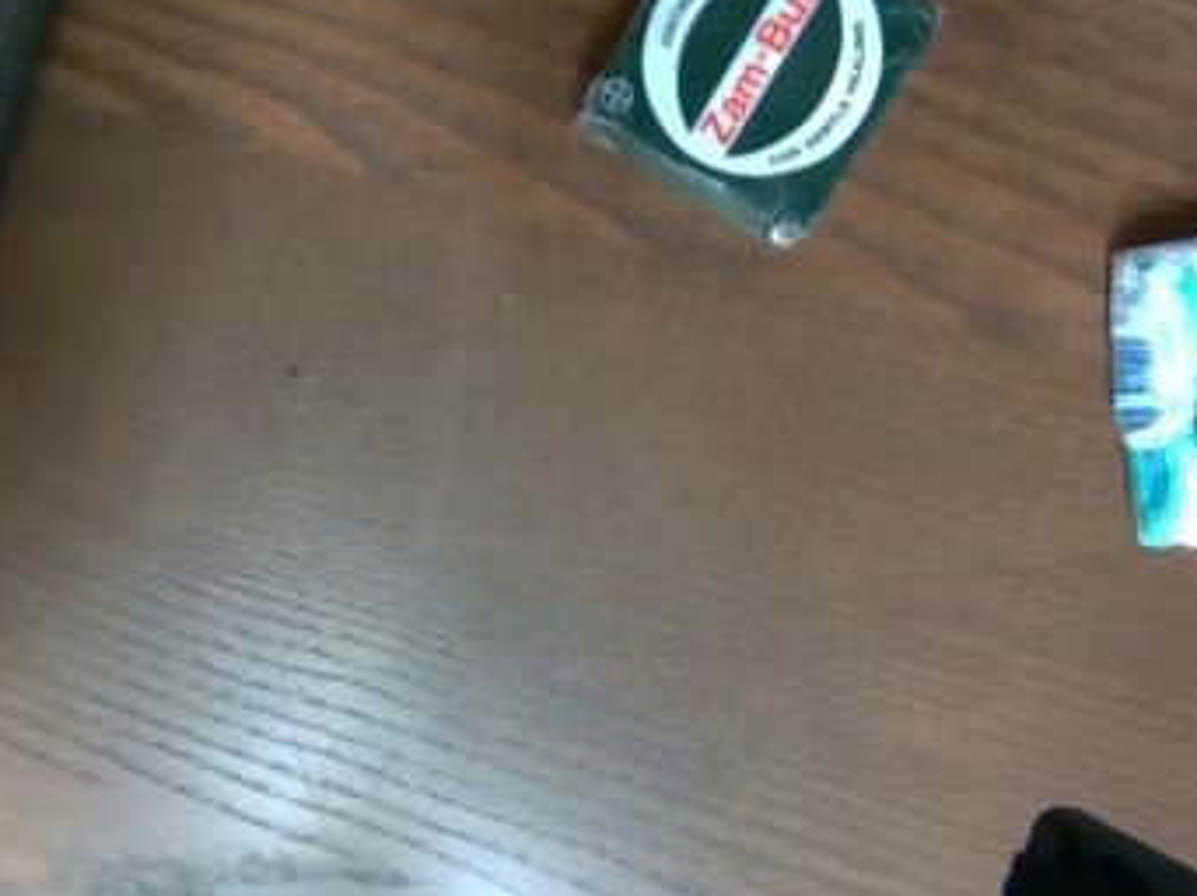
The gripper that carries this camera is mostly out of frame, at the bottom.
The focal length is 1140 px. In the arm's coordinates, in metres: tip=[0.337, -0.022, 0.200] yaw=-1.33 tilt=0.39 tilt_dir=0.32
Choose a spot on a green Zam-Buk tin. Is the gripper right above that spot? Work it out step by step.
Green Zam-Buk tin: pixel (775, 40)
Spot straight below the gripper: (470, 554)
Error right in the image ≈ 0.071 m
Error up in the image ≈ 0.125 m
Image right, in the arm's axes = (cos(yaw), sin(yaw)) = (cos(-1.33), sin(-1.33)) = (0.238, -0.971)
Image up, in the arm's axes = (-sin(yaw), cos(yaw)) = (0.971, 0.238)
Move = error right · image right + error up · image up = 0.071 · (0.238, -0.971) + 0.125 · (0.971, 0.238) = (0.138, -0.039) m
Goal = tip + move = (0.337, -0.022) + (0.138, -0.039) = (0.475, -0.061) m
Length of the move = √(0.138² + (-0.039)²) = 0.143 m
Lined up (within 0.02 m)? 0.143 ≥ 0.02, so no
